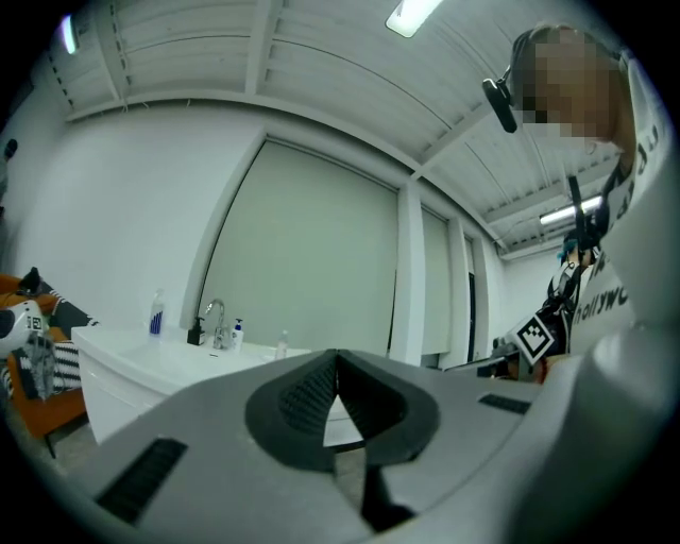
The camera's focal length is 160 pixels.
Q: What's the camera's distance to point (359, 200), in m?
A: 1.480 m
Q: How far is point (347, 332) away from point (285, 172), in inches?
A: 56.6 in
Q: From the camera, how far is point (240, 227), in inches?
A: 40.1 in
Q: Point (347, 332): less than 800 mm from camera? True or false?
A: False
